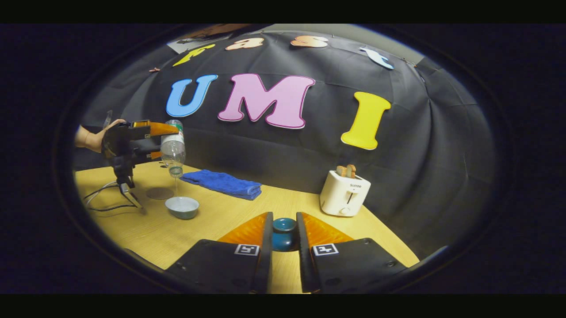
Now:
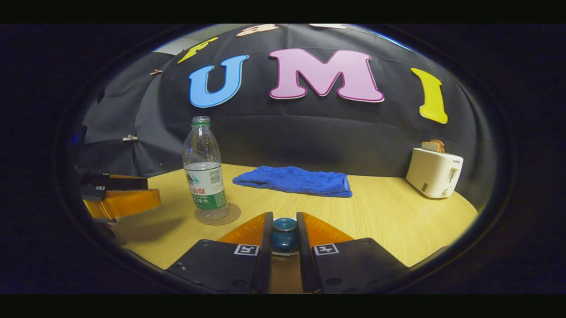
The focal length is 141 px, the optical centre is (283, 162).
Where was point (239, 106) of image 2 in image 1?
[197, 120]
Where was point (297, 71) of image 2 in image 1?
[242, 98]
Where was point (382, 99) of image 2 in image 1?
[302, 126]
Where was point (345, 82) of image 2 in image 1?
[274, 110]
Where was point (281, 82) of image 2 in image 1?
[228, 106]
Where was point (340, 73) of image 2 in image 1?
[275, 101]
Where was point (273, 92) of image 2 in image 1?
[220, 114]
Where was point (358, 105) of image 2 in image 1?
[281, 130]
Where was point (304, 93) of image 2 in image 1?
[241, 117]
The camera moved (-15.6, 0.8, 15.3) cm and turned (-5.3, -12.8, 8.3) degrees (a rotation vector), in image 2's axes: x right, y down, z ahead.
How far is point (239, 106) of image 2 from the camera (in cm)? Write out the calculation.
In image 1: (197, 120)
Lens distortion: too large to triangulate
Depth by eye ≈ 49.8 cm
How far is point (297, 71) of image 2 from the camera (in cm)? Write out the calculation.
In image 1: (242, 98)
Lens distortion: too large to triangulate
Depth by eye ≈ 39.3 cm
